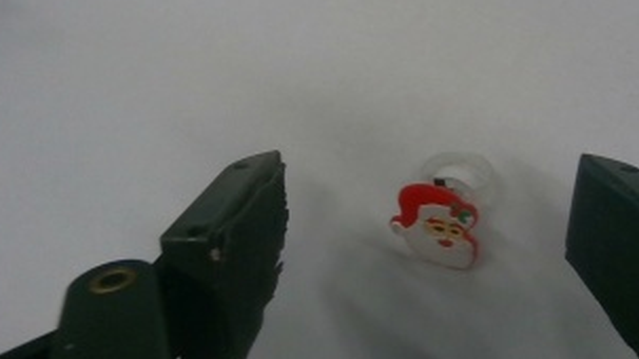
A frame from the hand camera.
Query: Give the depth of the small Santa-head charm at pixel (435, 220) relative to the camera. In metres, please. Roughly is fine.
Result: 0.11 metres
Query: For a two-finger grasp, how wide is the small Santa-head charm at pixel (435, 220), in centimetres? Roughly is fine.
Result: 2 centimetres
